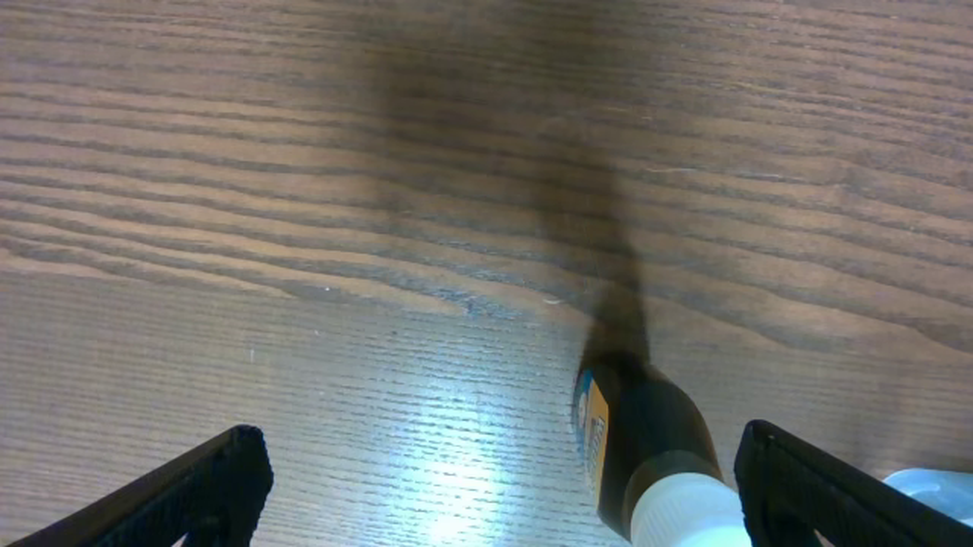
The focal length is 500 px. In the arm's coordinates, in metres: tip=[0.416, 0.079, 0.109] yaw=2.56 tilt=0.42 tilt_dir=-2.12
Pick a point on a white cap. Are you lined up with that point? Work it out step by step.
White cap: at (687, 515)
Where the gripper would land: (492, 341)
Gap right in the picture ≈ 0.044 m
Gap up in the picture ≈ -0.020 m
Picture right, in the arm's axes = (cos(yaw), sin(yaw)) = (cos(2.56), sin(2.56)) = (-0.836, 0.549)
Picture up, in the arm's axes = (-sin(yaw), cos(yaw)) = (-0.549, -0.836)
Move = gap right · picture right + gap up · picture up = 0.044 · (-0.836, 0.549) + (-0.020) · (-0.549, -0.836) = (-0.026, 0.041) m
Goal = tip + move = (0.416, 0.079) + (-0.026, 0.041) = (0.390, 0.120) m
Length of the move = √((-0.026)² + 0.041²) = 0.049 m
Lined up (within 0.02 m)? 0.049 ≥ 0.02, so no
